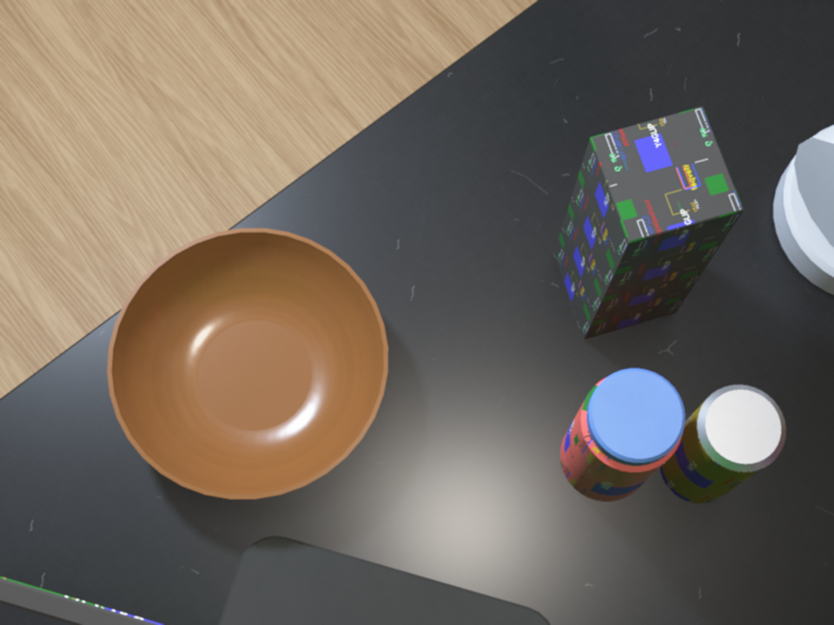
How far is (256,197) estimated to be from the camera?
5.976ft

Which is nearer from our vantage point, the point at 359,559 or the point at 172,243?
the point at 359,559

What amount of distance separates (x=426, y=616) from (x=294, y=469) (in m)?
0.131

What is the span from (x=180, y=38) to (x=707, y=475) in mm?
1297

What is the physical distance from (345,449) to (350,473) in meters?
0.045

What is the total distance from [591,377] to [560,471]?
0.072m

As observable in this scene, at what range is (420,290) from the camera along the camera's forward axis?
3.104 feet

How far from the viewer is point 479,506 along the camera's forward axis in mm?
901

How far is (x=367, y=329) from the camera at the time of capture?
2.963ft

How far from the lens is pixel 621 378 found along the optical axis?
0.781 metres

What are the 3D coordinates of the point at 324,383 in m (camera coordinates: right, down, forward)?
(-0.065, 0.050, 0.921)

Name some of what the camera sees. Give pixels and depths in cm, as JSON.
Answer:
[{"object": "jar", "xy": [622, 434], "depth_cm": 77.2}, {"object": "box", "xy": [644, 220], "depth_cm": 74.4}]

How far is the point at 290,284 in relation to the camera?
0.930 metres

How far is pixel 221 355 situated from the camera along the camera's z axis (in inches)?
36.51

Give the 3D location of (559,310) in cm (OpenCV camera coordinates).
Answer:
(10.2, -0.2, 94.2)

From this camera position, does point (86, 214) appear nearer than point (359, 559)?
No

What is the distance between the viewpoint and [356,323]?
0.912 metres

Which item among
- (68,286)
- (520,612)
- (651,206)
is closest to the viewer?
(651,206)
